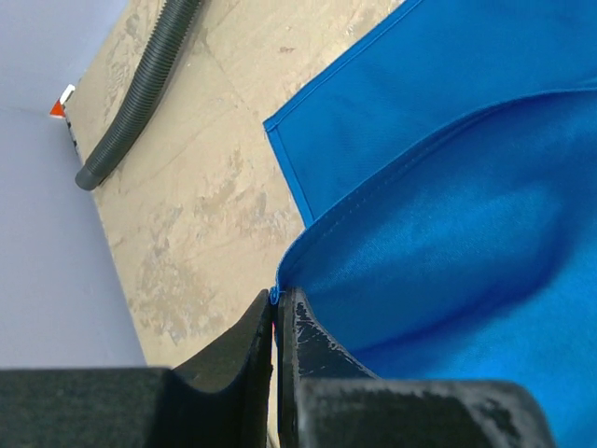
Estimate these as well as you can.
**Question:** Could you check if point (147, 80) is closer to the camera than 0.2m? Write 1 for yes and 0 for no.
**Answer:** 0

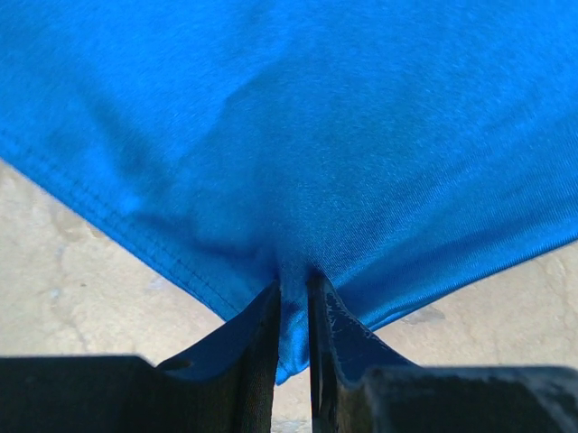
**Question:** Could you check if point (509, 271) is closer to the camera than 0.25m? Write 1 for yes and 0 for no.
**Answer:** 1

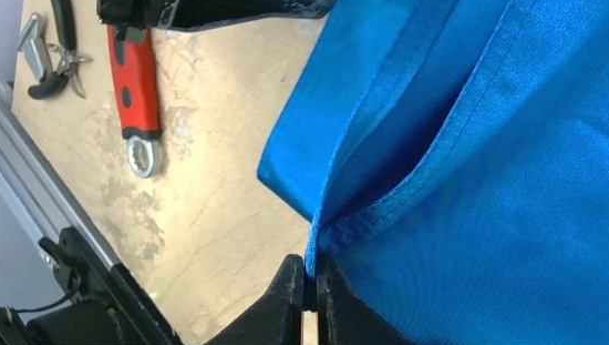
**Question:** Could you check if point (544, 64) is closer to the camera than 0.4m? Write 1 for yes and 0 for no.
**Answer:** 1

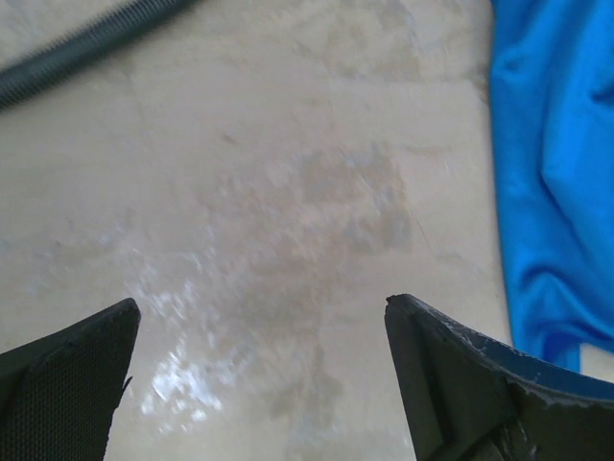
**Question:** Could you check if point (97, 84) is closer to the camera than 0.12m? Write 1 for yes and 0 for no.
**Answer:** 0

